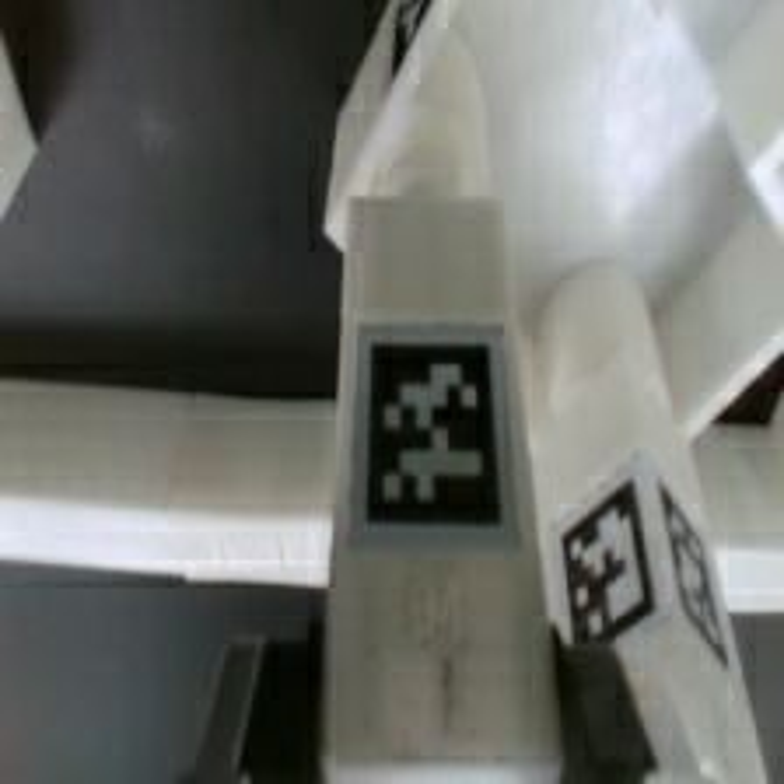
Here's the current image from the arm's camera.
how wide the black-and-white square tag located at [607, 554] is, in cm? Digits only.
1.8
